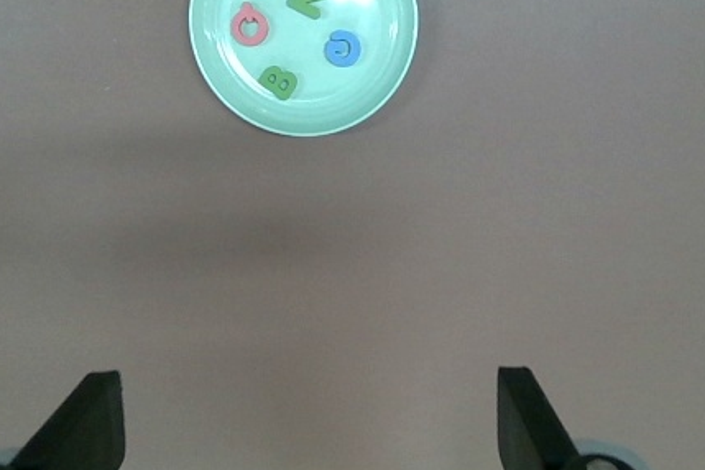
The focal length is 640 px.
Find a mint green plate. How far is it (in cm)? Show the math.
Location: (303, 13)
Opposite edges: (189, 19), (416, 19)
Apparent size = 416 - 189 = 227 px
Actual size: about 19.7 cm
Depth = focal length * actual size / apparent size = 640 * 19.7 / 227 = 55.5 cm
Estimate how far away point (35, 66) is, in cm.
58.6
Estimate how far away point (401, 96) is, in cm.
58.3
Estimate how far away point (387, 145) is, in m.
0.592
